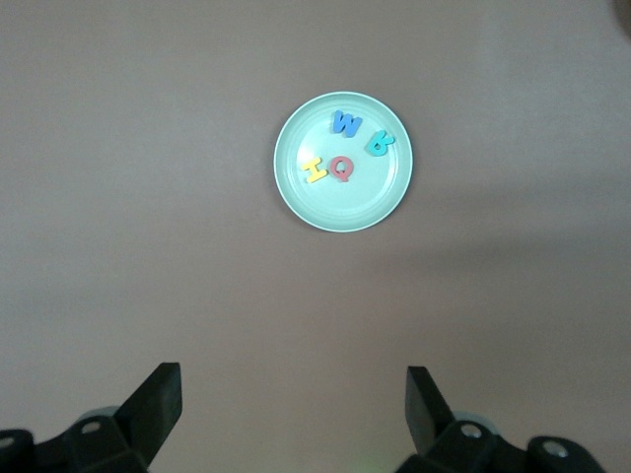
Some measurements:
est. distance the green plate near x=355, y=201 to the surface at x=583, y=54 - 38 cm
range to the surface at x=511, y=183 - 57 cm
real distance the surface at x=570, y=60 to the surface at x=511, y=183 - 19 cm
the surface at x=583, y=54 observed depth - 53 cm
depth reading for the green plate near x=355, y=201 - 58 cm
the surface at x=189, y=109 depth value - 57 cm
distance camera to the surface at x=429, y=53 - 54 cm
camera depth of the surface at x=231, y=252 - 61 cm
